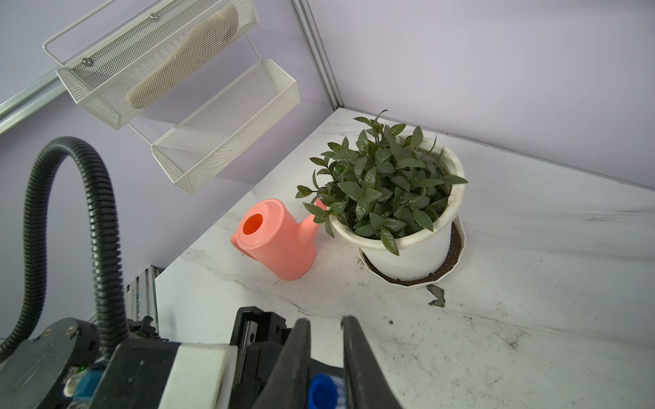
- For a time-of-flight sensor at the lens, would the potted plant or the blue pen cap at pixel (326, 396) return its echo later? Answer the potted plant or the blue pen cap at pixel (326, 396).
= the potted plant
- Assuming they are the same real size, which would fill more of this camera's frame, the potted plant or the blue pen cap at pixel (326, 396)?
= the blue pen cap
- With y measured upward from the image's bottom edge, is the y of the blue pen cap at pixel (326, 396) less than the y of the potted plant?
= yes
